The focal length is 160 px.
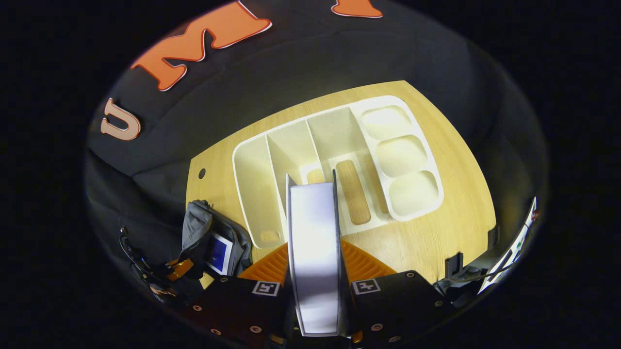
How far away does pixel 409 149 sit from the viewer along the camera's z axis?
0.709 ft

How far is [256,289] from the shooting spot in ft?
0.194

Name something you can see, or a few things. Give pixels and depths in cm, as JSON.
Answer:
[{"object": "schoolbag", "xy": [203, 232], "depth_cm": 37.4}, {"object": "bookshelf", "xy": [335, 160], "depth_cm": 39.3}]

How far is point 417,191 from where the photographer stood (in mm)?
204

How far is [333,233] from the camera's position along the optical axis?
0.109m

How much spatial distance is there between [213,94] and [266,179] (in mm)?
366

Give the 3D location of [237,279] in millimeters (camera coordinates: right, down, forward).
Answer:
(-43, 68, 65)

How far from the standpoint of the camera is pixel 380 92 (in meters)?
0.441

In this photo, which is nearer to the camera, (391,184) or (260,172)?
(391,184)

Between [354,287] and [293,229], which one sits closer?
[354,287]

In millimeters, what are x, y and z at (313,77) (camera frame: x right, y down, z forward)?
(5, -372, 404)

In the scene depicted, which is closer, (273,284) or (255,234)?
(273,284)

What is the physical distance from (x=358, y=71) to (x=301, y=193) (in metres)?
0.534

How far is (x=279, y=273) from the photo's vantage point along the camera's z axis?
86 millimetres

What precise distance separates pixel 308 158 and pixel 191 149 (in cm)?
63.2

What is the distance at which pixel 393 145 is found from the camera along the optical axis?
0.226 m

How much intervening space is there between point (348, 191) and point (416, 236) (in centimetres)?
21.2

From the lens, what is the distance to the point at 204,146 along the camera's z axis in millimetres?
611
